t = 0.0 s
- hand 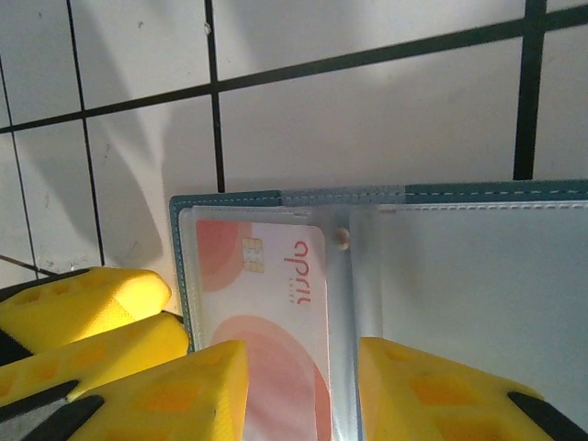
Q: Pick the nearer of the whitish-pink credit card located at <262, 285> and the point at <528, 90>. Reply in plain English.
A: Of the point at <528, 90> and the whitish-pink credit card located at <262, 285>, the one nearer the lens is the point at <528, 90>.
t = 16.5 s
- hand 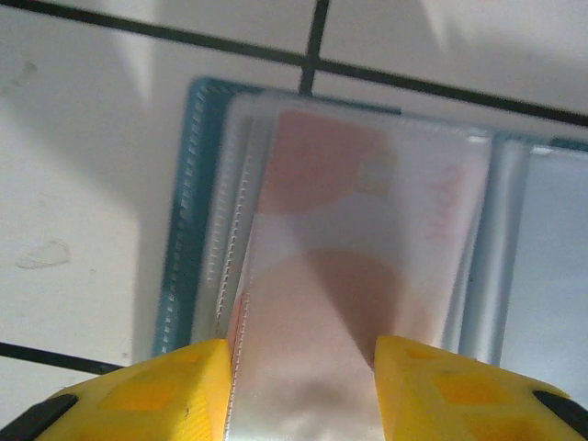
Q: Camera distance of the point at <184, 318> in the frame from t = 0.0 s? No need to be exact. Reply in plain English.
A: The z-distance from the camera to the point at <184, 318> in the frame from t = 0.0 s is 17 centimeters.
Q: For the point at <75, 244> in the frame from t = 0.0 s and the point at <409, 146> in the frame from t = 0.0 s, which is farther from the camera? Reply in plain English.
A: Of the point at <75, 244> in the frame from t = 0.0 s and the point at <409, 146> in the frame from t = 0.0 s, the one farther from the camera is the point at <75, 244> in the frame from t = 0.0 s.
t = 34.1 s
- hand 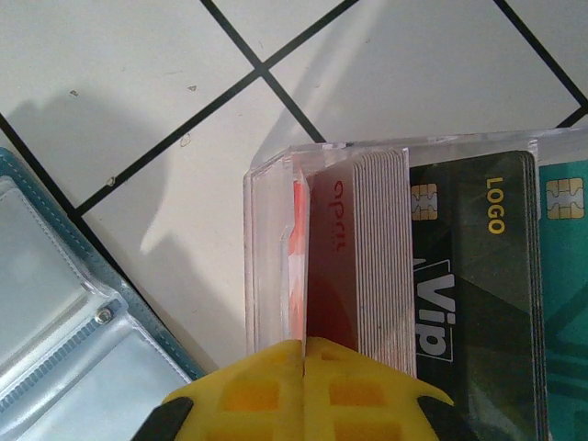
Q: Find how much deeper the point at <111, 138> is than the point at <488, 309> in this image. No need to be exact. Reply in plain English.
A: Compared with the point at <488, 309>, the point at <111, 138> is farther from the lens by 5 centimeters.
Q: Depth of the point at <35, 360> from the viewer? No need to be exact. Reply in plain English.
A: Seen from the camera, the point at <35, 360> lies at a depth of 14 centimeters.
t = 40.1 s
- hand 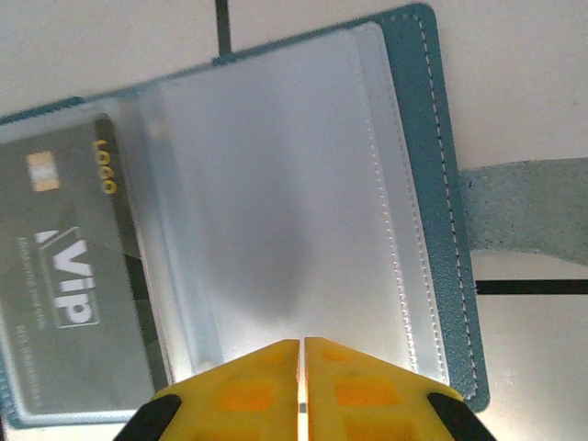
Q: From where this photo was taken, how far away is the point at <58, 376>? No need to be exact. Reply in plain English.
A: Judging by eye, the point at <58, 376> is 12 centimeters from the camera.
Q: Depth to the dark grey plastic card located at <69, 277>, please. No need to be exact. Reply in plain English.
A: From where the picture was taken, the dark grey plastic card located at <69, 277> is about 11 centimeters away.
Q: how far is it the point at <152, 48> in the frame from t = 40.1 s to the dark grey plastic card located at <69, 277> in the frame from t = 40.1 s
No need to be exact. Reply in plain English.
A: A string stretched from the point at <152, 48> in the frame from t = 40.1 s to the dark grey plastic card located at <69, 277> in the frame from t = 40.1 s would measure 7 centimeters.
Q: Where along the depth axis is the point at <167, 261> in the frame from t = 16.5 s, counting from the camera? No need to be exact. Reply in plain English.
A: The depth of the point at <167, 261> in the frame from t = 16.5 s is 11 centimeters.
